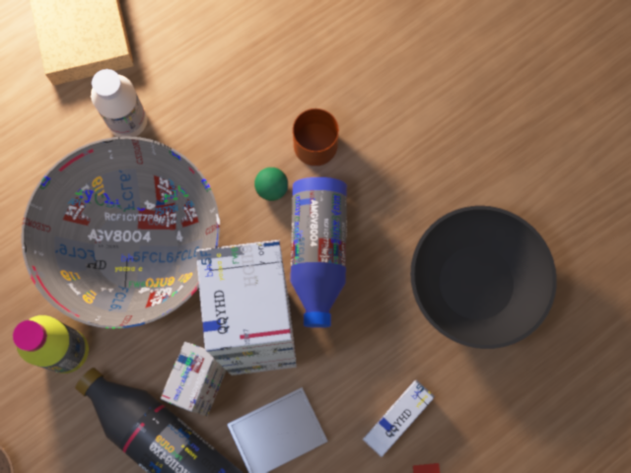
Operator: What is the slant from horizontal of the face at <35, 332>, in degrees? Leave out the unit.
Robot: 0
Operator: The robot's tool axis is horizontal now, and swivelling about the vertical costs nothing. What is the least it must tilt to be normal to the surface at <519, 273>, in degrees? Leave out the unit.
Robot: 53
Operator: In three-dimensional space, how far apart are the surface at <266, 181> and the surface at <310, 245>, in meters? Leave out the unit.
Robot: 0.10
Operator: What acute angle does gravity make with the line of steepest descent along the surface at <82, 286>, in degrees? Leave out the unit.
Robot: 38
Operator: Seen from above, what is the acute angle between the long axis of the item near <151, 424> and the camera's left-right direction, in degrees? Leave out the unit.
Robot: 39
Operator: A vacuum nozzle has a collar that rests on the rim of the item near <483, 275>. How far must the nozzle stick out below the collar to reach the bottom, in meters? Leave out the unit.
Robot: 0.04
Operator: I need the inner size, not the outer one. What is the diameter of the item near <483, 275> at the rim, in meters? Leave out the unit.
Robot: 0.15
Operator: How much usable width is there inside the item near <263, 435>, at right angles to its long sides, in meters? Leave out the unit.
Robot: 0.06
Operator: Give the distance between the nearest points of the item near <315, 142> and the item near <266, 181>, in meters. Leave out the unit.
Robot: 0.03
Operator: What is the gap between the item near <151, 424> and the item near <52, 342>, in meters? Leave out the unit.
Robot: 0.02
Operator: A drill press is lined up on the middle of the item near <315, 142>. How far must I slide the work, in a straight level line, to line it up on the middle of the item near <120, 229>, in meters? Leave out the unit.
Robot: 0.24
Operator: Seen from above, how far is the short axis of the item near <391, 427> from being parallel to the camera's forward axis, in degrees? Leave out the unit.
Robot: 47
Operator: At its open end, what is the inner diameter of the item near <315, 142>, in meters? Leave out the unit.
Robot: 0.05
